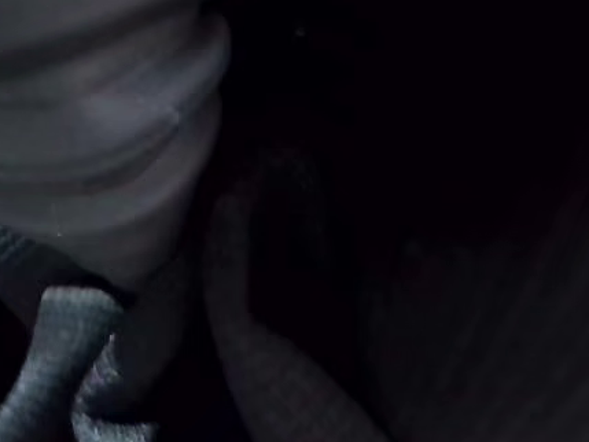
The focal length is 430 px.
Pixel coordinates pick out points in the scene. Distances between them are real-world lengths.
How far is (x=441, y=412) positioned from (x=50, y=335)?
0.060 meters

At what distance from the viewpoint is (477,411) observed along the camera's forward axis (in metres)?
0.060

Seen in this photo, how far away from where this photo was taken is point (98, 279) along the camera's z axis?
6.9 centimetres

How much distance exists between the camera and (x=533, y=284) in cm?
6.0

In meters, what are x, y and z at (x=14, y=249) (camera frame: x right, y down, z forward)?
(-0.048, 0.005, 0.069)

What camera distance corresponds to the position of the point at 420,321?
2.52 inches

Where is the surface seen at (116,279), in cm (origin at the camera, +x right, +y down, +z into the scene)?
(-2.8, 0.9, 6.6)

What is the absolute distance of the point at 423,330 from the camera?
0.064m

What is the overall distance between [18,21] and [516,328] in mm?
72

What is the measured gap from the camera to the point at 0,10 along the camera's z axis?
0.160ft

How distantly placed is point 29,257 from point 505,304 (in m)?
0.074

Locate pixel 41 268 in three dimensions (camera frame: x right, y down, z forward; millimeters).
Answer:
(-43, 8, 70)

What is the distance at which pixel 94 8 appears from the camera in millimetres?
51

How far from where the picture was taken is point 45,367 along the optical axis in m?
0.061

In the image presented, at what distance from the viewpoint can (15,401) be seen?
60 mm

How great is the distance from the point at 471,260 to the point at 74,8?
5.9 centimetres
